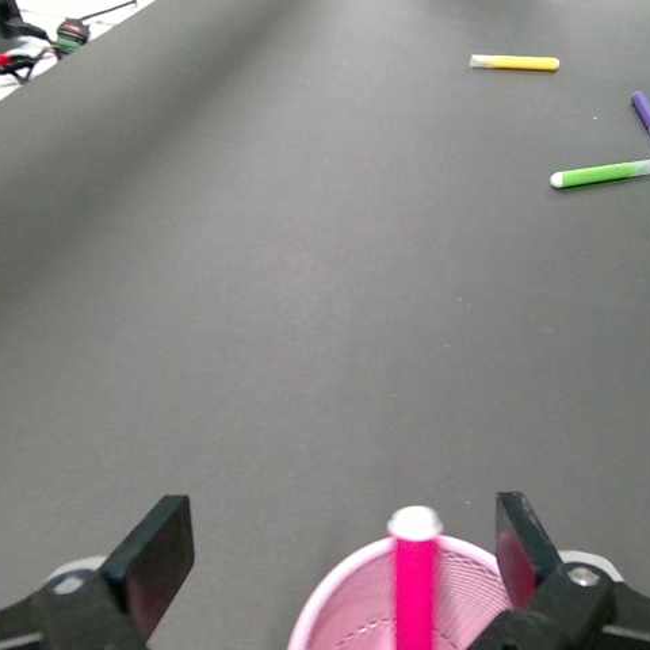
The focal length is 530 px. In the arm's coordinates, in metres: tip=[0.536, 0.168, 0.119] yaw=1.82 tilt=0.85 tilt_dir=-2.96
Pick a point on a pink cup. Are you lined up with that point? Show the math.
Pink cup: at (335, 626)
Going straight down, the gripper lands at: (344, 572)
Gap right in the picture ≈ -0.003 m
Gap up in the picture ≈ -0.004 m
Picture right, in the arm's axes = (cos(yaw), sin(yaw)) = (cos(1.82), sin(1.82)) = (-0.247, 0.969)
Picture up, in the arm's axes = (-sin(yaw), cos(yaw)) = (-0.969, -0.247)
Move = gap right × picture right + gap up × picture up = -0.003 × (-0.247, 0.969) + (-0.004) × (-0.969, -0.247) = (0.005, -0.002) m
Goal = tip + move = (0.536, 0.168) + (0.005, -0.002) = (0.541, 0.166) m
Distance to move = √(0.005² + (-0.002)²) = 0.005 m
Lined up (within 0.02 m)? 0.005 < 0.02, so yes
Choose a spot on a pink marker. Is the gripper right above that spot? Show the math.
Pink marker: at (415, 582)
Going straight down, the gripper lands at: (344, 572)
Gap right in the picture ≈ 0.024 m
Gap up in the picture ≈ -0.005 m
Picture right, in the arm's axes = (cos(yaw), sin(yaw)) = (cos(1.82), sin(1.82)) = (-0.247, 0.969)
Picture up, in the arm's axes = (-sin(yaw), cos(yaw)) = (-0.969, -0.247)
Move = gap right × picture right + gap up × picture up = 0.024 × (-0.247, 0.969) + (-0.005) × (-0.969, -0.247) = (-0.001, 0.024) m
Goal = tip + move = (0.536, 0.168) + (-0.001, 0.024) = (0.535, 0.192) m
Distance to move = √((-0.001)² + 0.024²) = 0.024 m
Lined up (within 0.02 m)? 0.024 ≥ 0.02, so no
